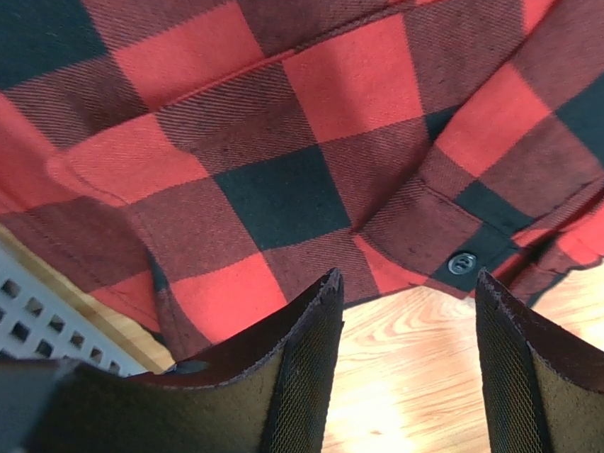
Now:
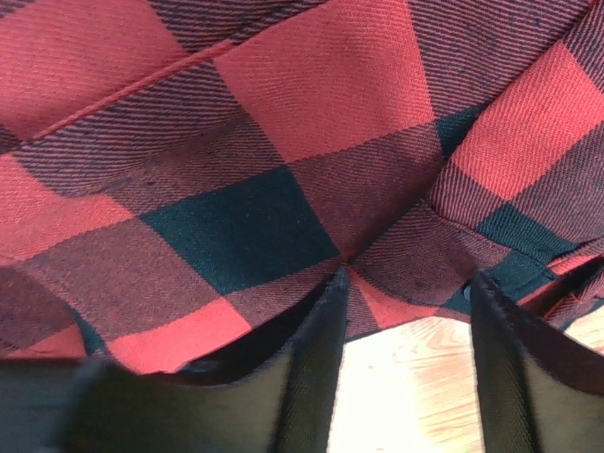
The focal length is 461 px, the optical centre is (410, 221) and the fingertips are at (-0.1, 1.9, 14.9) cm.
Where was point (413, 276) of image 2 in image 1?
[407, 242]
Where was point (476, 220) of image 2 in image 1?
[454, 192]
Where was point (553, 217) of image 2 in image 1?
[511, 192]
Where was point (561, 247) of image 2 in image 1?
[520, 221]
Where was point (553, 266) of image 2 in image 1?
[516, 239]
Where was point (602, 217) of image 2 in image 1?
[548, 193]
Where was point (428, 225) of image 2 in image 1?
[418, 194]
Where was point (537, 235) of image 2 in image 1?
[500, 207]
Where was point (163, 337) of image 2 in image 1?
[212, 282]
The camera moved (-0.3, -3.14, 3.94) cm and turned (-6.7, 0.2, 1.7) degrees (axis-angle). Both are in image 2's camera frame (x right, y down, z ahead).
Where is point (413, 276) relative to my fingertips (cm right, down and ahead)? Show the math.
In image 1: (407, 242)
Lens distortion: small
With the camera's turn undone = (407, 242) rotated by (6.7, -0.2, -1.7) degrees = (405, 188)
Disparity in y = 188 − 276 = -88 px
Pixels from centre = 188 − 221 = -33 px
Depth = (focal length × move down − pixels from centre × move ahead) ÷ disparity = (461 × (-3.14) − (-33) × 3.94) ÷ (-88) = (-1447.54 − (-130.02)) ÷ (-88) = -1317.52 ÷ (-88) = 15.0 cm
Right of the camera = (x − centre x) × depth ÷ focal length = (413 − 410) × 15.0 ÷ 461 = 0.1 cm
Down from the camera = (y − centre y) × depth ÷ focal length = (276 − 221) × 15.0 ÷ 461 = 1.8 cm
Offset = (right, down, depth) − fingertips = (0.1, 1.8, 15.0) − (-0.1, 1.9, 14.9) = (0.2, -0.1, 0.1) cm
Between the fingers? yes
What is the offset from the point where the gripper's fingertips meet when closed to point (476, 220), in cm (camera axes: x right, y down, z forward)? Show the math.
In image 1: (454, 192)
Lens distortion: small
With the camera's turn undone = (454, 192) rotated by (6.7, -0.2, -1.7) degrees = (451, 136)
Disparity in y = 136 − 220 = -84 px
Pixels from centre = 136 − 221 = -85 px
Depth = (focal length × move down − pixels from centre × move ahead) ÷ disparity = (461 × (-3.14) − (-85) × 3.94) ÷ (-84) = (-1447.54 − (-334.9)) ÷ (-84) = -1112.64 ÷ (-84) = 13.2 cm
Right of the camera = (x − centre x) × depth ÷ focal length = (476 − 410) × 13.2 ÷ 461 = 1.9 cm
Down from the camera = (y − centre y) × depth ÷ focal length = (220 − 221) × 13.2 ÷ 461 = 0.0 cm
Offset = (right, down, depth) − fingertips = (1.9, 0.0, 13.2) − (-0.1, 1.9, 14.9) = (2.0, -1.9, -1.7) cm
Between the fingers? no
